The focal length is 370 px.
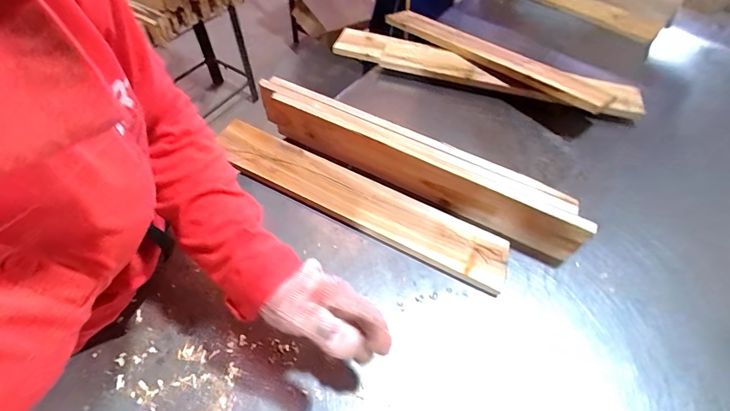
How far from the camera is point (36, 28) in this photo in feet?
0.46

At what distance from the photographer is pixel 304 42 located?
2028mm

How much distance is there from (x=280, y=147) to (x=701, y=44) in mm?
927

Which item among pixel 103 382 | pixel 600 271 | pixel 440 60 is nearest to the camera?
pixel 103 382

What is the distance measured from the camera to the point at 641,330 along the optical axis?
18.42 inches

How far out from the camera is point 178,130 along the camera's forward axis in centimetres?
34.5

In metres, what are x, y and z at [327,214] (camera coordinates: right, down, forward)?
(-0.056, 0.013, 0.558)

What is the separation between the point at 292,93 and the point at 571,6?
721mm

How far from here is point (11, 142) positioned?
0.14 meters

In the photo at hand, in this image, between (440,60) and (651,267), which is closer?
(651,267)

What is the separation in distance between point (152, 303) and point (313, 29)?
179.3cm

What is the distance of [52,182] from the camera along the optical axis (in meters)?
0.19

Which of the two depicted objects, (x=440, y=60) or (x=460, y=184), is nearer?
(x=460, y=184)

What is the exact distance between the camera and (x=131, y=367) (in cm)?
42.7

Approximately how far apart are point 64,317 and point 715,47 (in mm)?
1153

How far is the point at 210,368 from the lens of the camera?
429 millimetres

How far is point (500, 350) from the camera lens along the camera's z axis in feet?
1.52

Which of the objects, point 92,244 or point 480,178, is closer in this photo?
point 92,244

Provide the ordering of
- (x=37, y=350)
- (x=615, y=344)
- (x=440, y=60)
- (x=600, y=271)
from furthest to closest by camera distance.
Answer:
(x=440, y=60), (x=600, y=271), (x=615, y=344), (x=37, y=350)

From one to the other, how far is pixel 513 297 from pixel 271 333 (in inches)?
12.25

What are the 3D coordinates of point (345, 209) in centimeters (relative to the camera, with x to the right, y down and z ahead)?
(-2.8, 0.7, 54.9)

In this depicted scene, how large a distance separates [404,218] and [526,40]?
600 millimetres

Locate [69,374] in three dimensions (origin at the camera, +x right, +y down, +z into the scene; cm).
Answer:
(-32.8, 18.7, 41.5)
